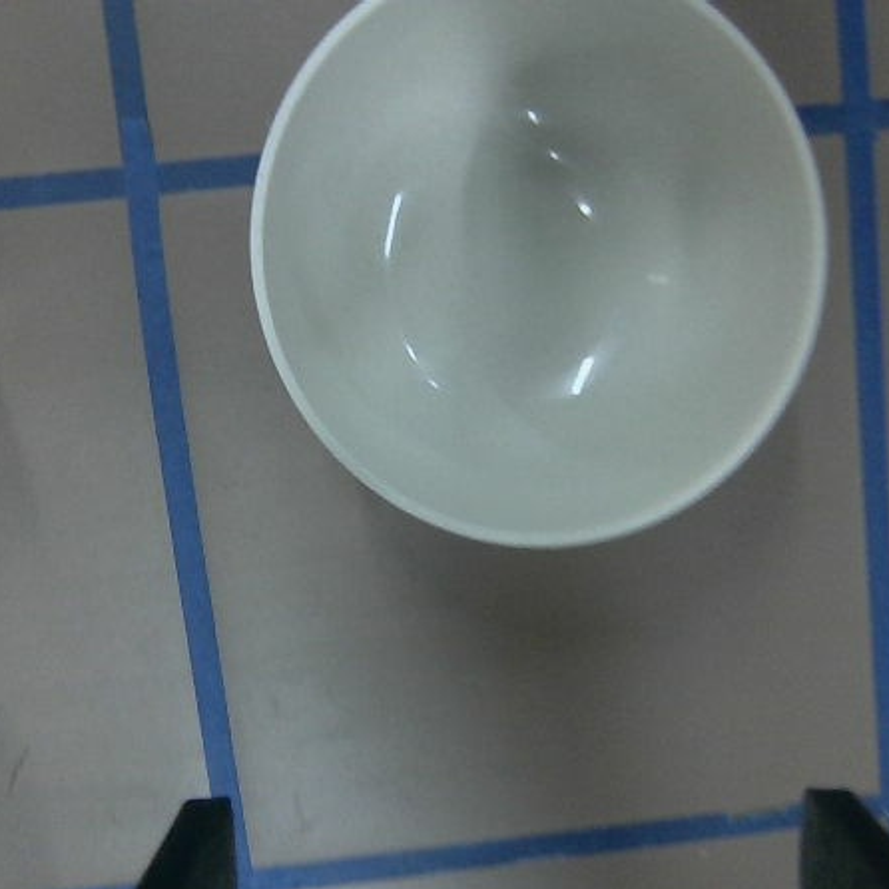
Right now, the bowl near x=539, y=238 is 20.4cm from the gripper tips.
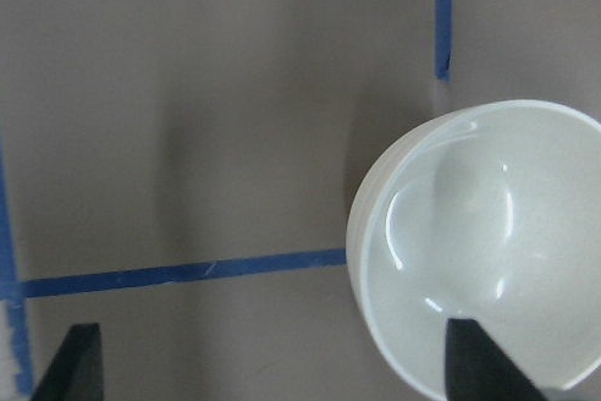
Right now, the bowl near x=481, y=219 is 21.5cm from the gripper tips.
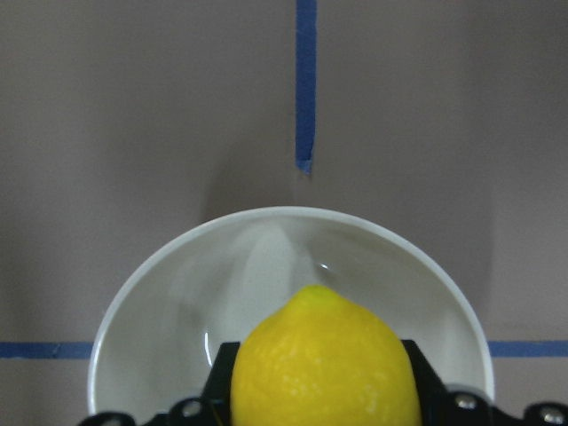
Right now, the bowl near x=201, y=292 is 7.5cm from the gripper tips.
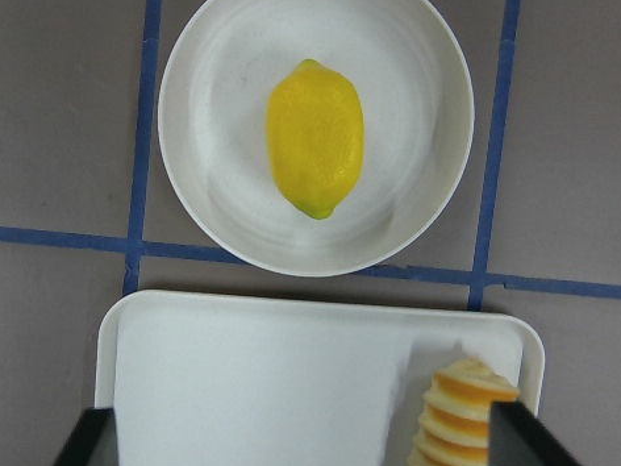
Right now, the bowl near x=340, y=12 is 29.4cm from the gripper tips.
